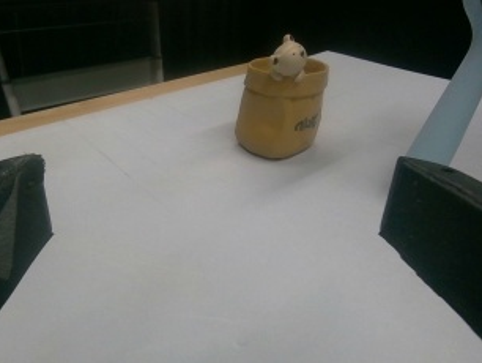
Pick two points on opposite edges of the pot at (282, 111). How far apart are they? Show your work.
Real size ~ 7.5 cm
Edges: (242, 99), (321, 114)
Size in pixels = sqrt((321 - 242)**2 + (114 - 99)**2) = 80 px
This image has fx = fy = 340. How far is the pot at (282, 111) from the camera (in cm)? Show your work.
Depth = focal length * real size / size in pixels = 340 * 7.5 / 80 = 31.9 cm
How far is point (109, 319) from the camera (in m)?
0.182
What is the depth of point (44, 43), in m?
1.548
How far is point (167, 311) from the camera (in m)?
0.187
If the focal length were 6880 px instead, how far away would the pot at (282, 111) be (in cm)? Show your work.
Depth = focal length * real size / size in pixels = 6880 * 7.5 / 80 = 645.0 cm
